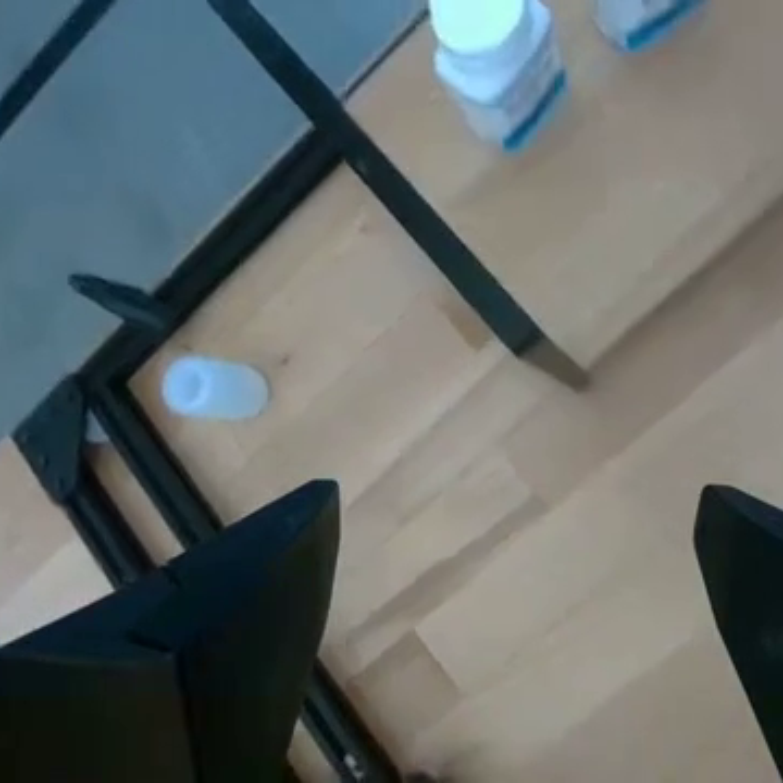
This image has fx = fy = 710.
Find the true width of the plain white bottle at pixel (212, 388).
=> ~3.4 centimetres
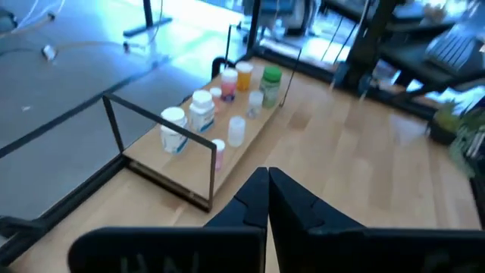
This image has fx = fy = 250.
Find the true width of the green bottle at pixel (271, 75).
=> ~4.8 centimetres
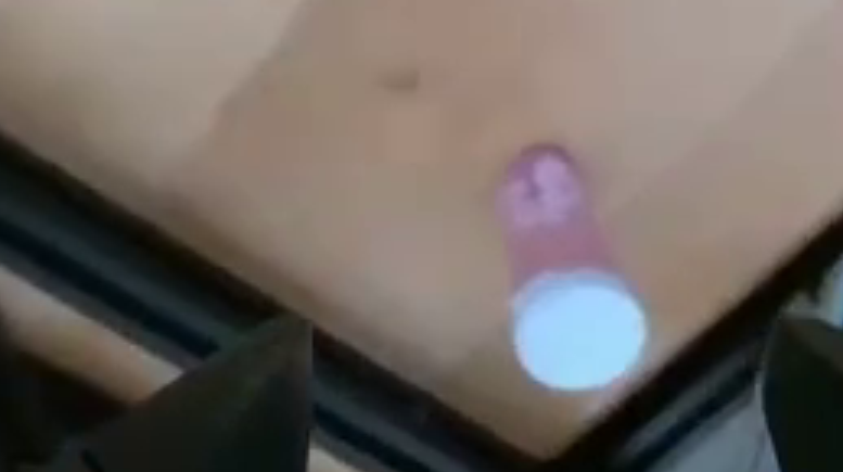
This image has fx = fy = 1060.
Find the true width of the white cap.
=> ~2.7 centimetres
